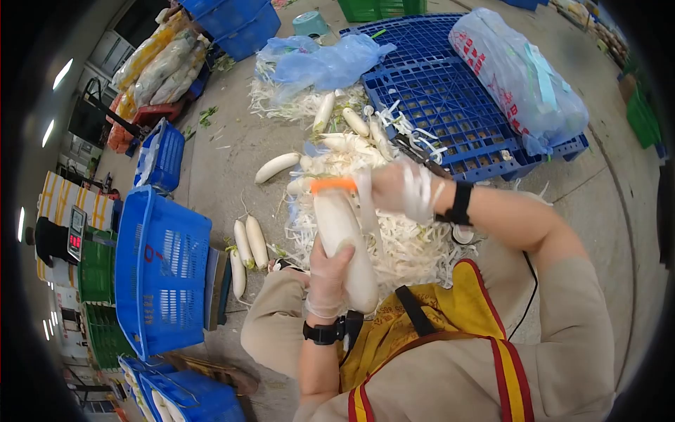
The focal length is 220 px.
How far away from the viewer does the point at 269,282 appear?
59.8cm

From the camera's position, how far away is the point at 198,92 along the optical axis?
5.253 ft

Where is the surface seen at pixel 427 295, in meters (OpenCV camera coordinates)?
(0.194, 0.190, 0.467)

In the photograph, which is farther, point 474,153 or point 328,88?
point 328,88

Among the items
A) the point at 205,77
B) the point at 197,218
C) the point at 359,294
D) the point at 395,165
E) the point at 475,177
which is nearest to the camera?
the point at 395,165

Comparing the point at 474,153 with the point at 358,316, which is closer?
the point at 358,316

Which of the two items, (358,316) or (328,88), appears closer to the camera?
(358,316)

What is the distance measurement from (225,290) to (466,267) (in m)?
0.980

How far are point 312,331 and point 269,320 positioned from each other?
0.136 meters

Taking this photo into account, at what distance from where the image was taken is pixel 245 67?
1.405m

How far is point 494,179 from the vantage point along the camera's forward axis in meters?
0.725

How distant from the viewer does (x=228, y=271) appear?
87.3 cm

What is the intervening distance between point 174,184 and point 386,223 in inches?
60.03

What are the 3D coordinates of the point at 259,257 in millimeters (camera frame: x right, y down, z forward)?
(-357, 175, 832)

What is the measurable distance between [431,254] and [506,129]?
559 mm

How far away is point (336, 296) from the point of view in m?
0.313

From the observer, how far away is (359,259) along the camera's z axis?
1.030 feet

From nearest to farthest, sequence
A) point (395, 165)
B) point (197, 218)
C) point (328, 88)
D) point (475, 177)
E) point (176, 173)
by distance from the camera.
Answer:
1. point (395, 165)
2. point (475, 177)
3. point (197, 218)
4. point (328, 88)
5. point (176, 173)

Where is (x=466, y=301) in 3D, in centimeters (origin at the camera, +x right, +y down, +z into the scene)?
(22.9, 16.4, 34.3)

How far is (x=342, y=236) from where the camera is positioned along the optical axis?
317 mm

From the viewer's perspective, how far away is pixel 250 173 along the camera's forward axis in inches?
40.38

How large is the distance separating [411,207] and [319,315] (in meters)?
0.209

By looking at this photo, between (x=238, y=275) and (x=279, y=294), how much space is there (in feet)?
1.385
